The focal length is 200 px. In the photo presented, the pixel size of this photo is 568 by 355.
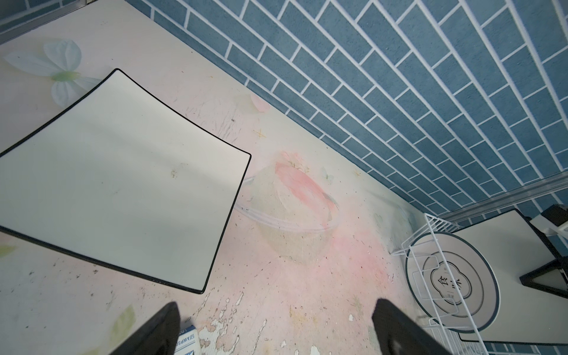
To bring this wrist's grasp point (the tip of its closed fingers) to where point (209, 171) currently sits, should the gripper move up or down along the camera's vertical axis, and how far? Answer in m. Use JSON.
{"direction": "up", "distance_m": 0.085}

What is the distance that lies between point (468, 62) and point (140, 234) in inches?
25.56

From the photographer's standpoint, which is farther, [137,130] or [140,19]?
[140,19]

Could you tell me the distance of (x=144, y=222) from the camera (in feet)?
0.779

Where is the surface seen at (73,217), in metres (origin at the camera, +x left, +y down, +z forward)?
(0.208, 0.021, 0.205)

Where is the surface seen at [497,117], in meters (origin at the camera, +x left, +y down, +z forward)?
(-0.538, -0.175, 0.486)

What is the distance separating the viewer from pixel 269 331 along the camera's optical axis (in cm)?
26.4

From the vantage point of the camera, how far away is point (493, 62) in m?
0.404

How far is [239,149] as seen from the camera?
0.370 meters

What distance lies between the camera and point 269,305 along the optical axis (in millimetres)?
278

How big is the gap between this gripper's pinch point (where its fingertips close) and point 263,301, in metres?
0.203

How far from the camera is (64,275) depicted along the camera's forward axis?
0.184m

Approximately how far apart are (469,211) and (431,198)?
14.7 centimetres

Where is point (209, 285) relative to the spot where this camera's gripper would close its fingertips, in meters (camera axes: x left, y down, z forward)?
(0.082, 0.055, 0.153)

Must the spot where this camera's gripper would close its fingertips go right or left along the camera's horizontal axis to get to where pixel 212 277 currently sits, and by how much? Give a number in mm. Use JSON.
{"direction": "left", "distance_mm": 80}

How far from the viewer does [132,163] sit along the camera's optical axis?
0.850 ft

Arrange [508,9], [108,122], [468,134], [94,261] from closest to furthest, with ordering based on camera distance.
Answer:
[94,261] < [108,122] < [508,9] < [468,134]

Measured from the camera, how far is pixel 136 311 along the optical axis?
0.200m

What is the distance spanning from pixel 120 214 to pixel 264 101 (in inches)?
14.80

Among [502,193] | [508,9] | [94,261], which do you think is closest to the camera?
[94,261]

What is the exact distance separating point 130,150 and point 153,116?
0.069 meters

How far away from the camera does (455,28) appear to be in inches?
14.64

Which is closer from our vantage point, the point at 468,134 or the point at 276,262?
the point at 276,262

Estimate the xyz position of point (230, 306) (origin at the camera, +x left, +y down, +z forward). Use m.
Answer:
(0.057, 0.131, 0.251)

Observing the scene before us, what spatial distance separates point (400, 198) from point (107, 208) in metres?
0.782

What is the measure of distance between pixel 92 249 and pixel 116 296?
51 mm
